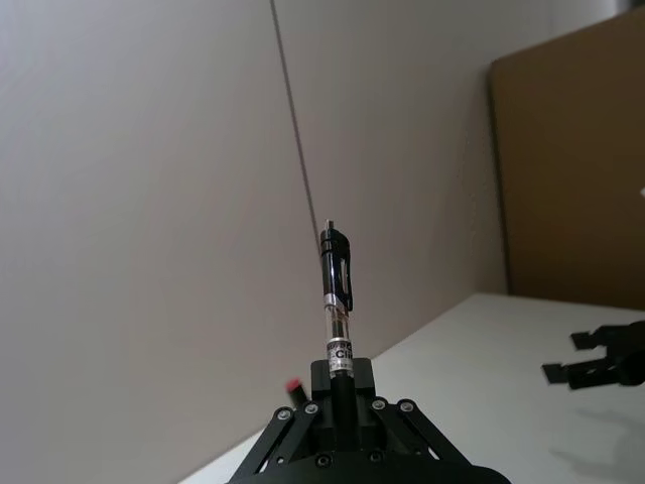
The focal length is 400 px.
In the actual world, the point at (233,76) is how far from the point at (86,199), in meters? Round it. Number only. 0.22
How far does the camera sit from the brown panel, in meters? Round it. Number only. 0.74
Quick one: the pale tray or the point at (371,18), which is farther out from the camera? Can't see any pale tray.
